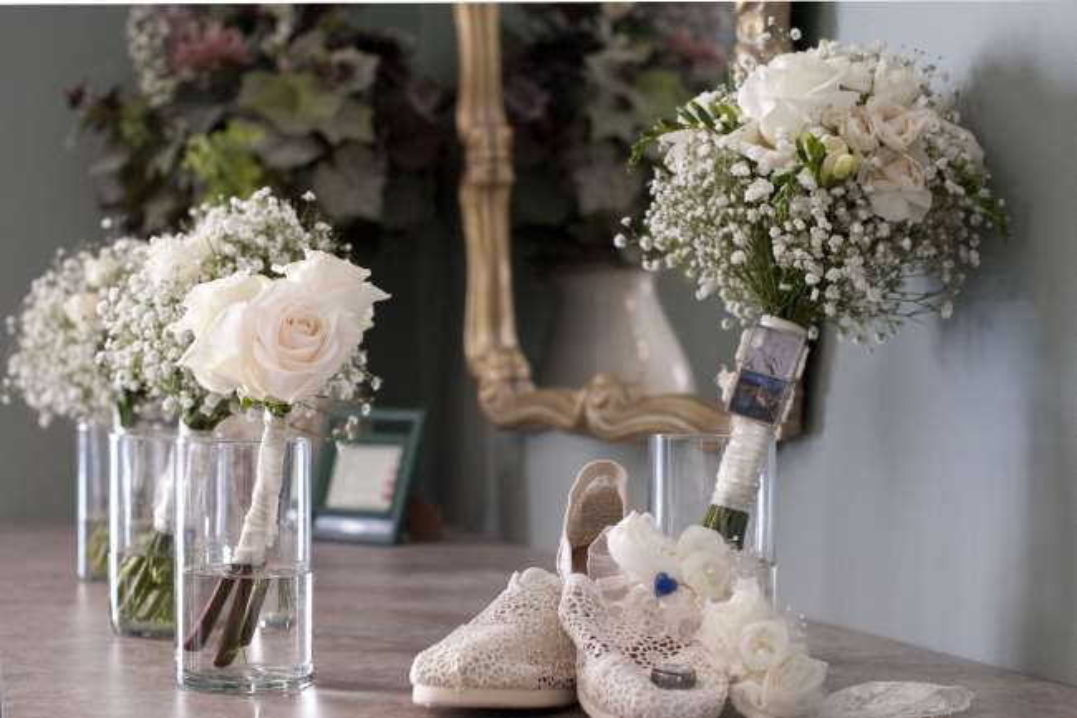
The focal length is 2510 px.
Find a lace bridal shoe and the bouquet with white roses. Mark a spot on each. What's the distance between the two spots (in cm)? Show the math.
Lace bridal shoe: at (524, 620), depth ≈ 158.6 cm
Bouquet with white roses: at (814, 221), depth ≈ 171.3 cm
Gap in the image plane ≈ 32.6 cm
Depth gap = 171.3 - 158.6 = 12.7 cm
Distance = sqrt(gap in the image plane^2 + depth gap^2) = sqrt(32.6^2 + 12.7^2) = 35.0 cm
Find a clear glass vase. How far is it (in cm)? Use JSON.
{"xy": [232, 584], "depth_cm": 164.9}
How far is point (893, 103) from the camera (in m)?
1.70
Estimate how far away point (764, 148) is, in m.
1.70
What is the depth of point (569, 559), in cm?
168.5
